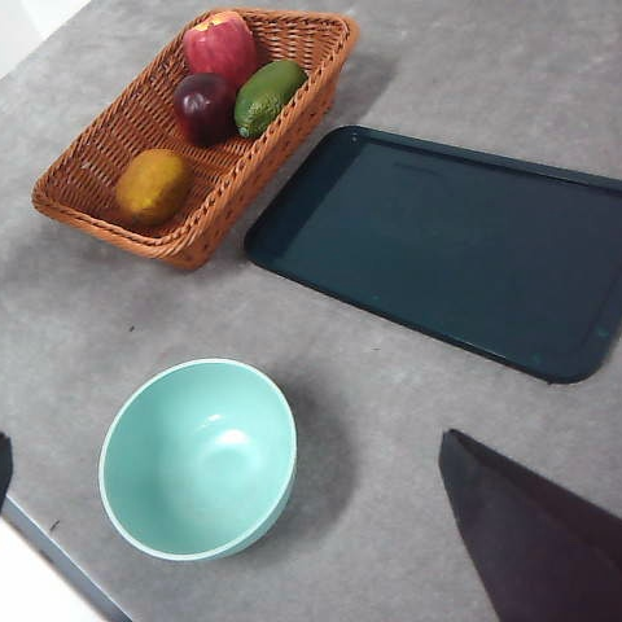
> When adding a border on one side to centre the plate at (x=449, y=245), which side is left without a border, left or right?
left
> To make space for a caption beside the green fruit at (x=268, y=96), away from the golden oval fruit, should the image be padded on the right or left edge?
right
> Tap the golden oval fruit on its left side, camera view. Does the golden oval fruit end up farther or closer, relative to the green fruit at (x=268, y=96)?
closer
